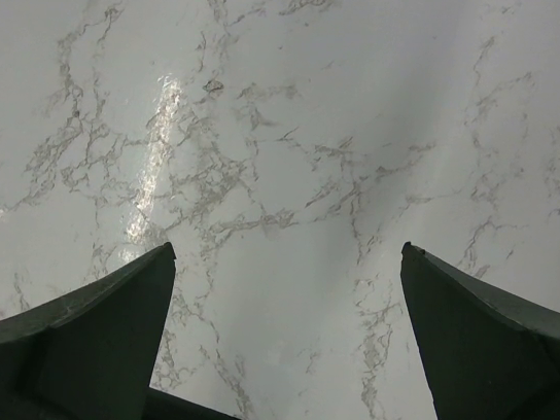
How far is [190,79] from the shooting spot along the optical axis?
26.0cm

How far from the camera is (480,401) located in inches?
3.50

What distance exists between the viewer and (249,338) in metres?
0.295

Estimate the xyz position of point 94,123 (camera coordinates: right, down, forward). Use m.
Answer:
(-0.125, -0.059, 0.273)

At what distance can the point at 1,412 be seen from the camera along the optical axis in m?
0.064

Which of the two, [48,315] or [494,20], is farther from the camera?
[494,20]

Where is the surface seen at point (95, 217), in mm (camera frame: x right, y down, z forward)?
(-130, 5, 287)

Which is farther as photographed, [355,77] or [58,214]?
[58,214]

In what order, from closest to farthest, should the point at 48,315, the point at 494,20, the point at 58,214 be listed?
the point at 48,315 < the point at 494,20 < the point at 58,214

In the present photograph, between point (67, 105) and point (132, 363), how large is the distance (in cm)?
22.1

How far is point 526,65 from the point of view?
237 mm

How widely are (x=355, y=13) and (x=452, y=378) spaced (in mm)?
214

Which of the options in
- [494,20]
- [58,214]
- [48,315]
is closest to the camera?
[48,315]

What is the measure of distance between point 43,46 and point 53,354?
259mm

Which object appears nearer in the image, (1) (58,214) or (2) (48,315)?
(2) (48,315)

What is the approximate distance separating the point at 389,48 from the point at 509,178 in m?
0.113

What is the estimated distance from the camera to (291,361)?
29.5 cm

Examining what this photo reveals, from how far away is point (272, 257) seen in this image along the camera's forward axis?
28.0cm

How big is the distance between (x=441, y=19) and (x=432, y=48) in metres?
0.018

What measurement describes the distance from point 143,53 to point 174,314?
18.2 centimetres

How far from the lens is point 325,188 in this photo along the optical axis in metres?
0.266

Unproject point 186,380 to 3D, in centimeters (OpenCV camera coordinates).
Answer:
(-7.0, 12.9, 30.8)

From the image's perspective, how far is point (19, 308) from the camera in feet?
1.015
